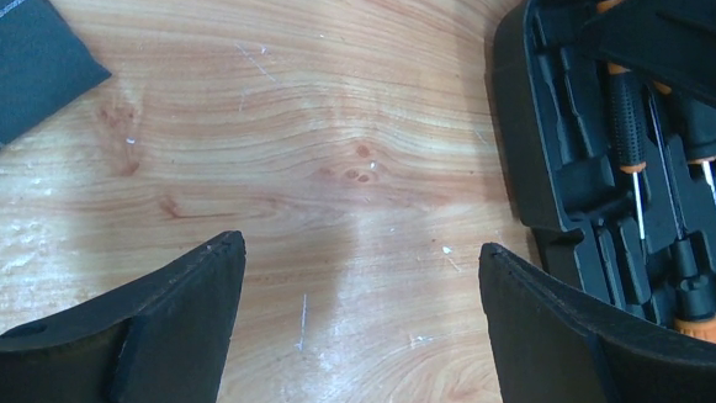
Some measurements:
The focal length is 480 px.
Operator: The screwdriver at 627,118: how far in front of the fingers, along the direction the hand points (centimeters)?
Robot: 9.1 cm.
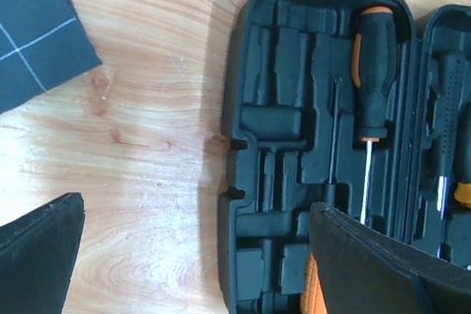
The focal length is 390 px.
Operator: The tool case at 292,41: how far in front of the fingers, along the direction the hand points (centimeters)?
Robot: 15.2 cm.
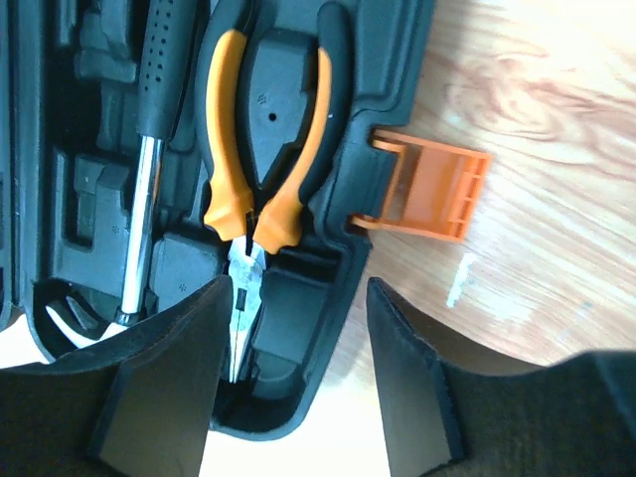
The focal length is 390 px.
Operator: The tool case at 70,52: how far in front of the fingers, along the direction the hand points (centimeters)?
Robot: 7.5 cm.
